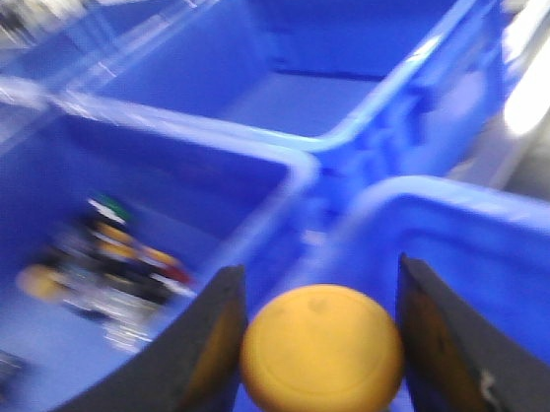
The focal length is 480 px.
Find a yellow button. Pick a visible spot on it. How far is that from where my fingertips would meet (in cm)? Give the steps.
Where the fingertips would meet: pixel (324, 300), depth ≈ 11.7 cm
Yellow button: pixel (322, 348), depth ≈ 9.3 cm
Forward = object depth − fingertip depth = 9.3 − 11.7 = -2.4 cm
Right of the fingertips ≈ -0.1 cm
Down from the fingertips ≈ 0.2 cm
Straight-line distance = √(forward² + right² + down²) = √((-2.4)² + (-0.1)² + 0.2²) = 2.4 cm
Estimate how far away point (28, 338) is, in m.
0.49
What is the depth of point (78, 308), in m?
0.48
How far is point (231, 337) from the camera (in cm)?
9.7
